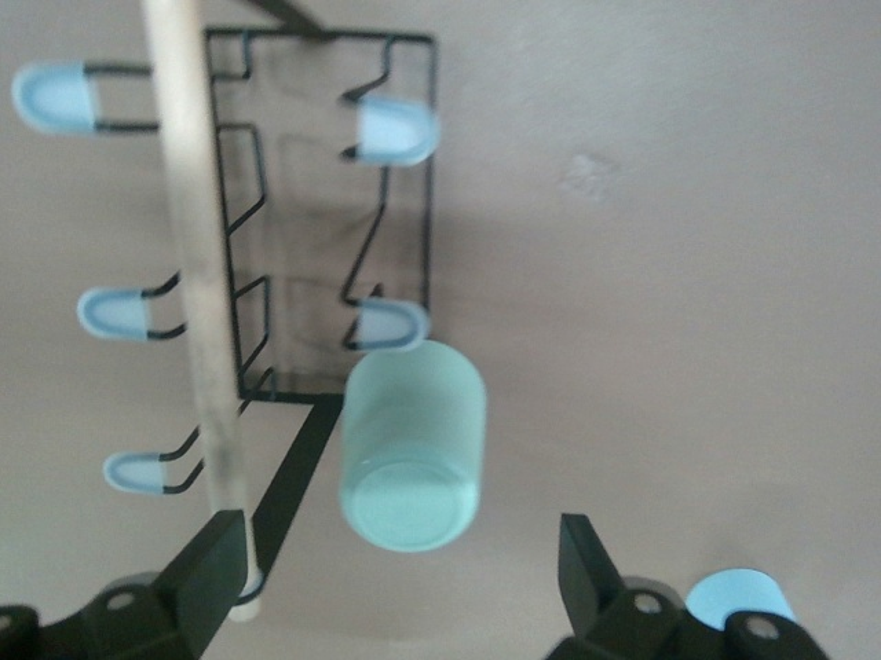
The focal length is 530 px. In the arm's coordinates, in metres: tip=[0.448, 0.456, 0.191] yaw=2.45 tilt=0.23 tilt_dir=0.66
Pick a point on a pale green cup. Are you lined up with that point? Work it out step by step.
Pale green cup: at (415, 411)
Spot straight below the gripper: (427, 398)
Offset right in the image ≈ -0.005 m
Offset up in the image ≈ -0.003 m
Image right, in the arm's axes = (cos(yaw), sin(yaw)) = (cos(2.45), sin(2.45)) = (-0.770, 0.638)
Image up, in the arm's axes = (-sin(yaw), cos(yaw)) = (-0.638, -0.770)
Move = offset right × image right + offset up × image up = -0.005 × (-0.770, 0.638) + (-0.003) × (-0.638, -0.770) = (0.006, -0.001) m
New position = tip + move = (0.448, 0.456) + (0.006, -0.001) = (0.454, 0.455) m
Length of the move = √(0.006² + (-0.001)²) = 0.006 m
Lined up (within 0.02 m)? 0.006 < 0.02, so yes
